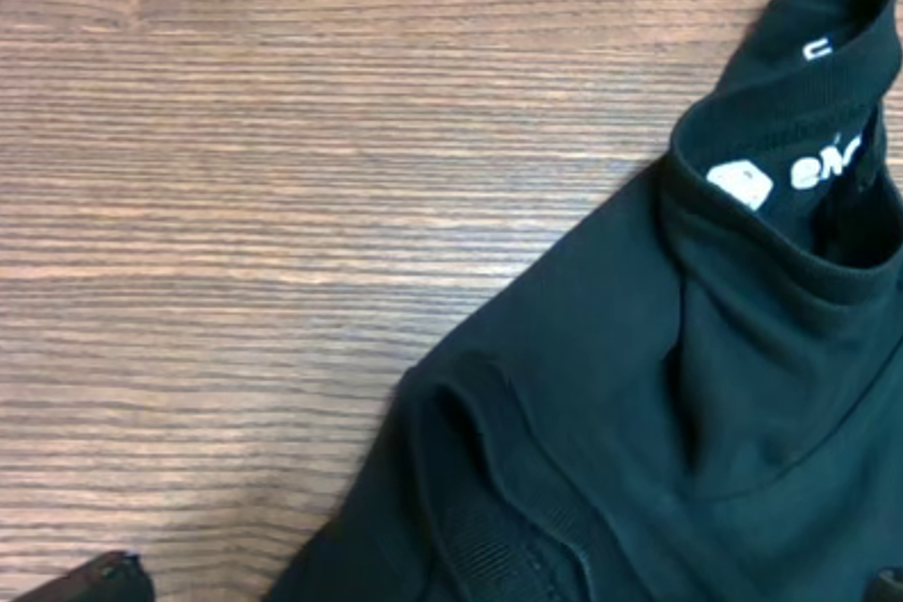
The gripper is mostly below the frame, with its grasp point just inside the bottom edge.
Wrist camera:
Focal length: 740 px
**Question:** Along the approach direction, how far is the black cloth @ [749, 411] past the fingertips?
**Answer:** Around 10.2 centimeters forward.

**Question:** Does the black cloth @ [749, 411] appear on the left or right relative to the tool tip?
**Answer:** The answer is right.

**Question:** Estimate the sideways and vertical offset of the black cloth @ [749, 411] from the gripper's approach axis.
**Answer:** Go 6.5 centimeters right and 3.6 centimeters down.

